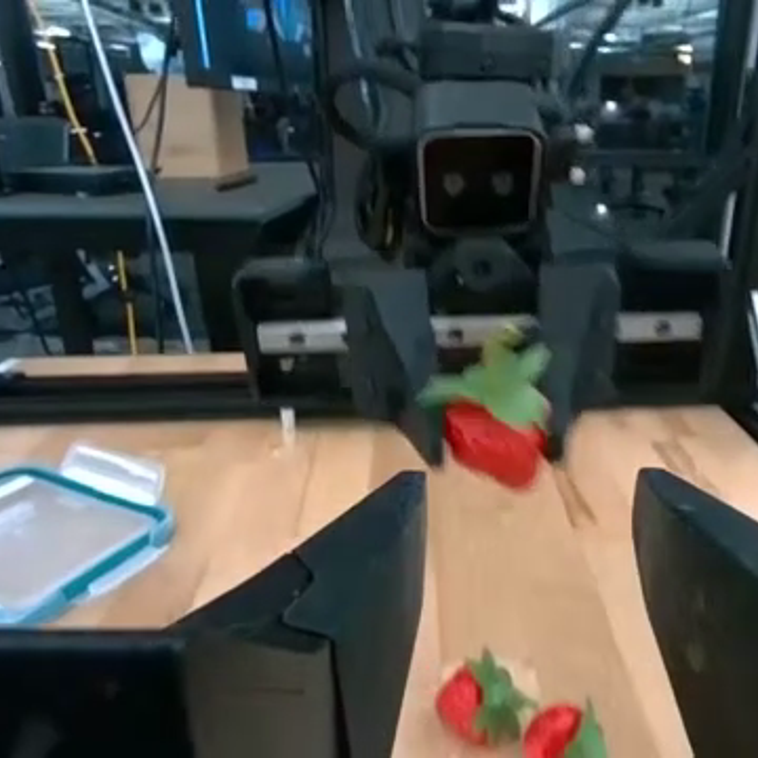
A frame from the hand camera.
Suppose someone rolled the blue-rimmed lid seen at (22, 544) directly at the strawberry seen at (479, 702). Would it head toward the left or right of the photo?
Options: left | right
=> right
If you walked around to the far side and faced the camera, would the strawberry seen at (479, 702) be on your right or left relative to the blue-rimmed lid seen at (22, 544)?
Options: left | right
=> left
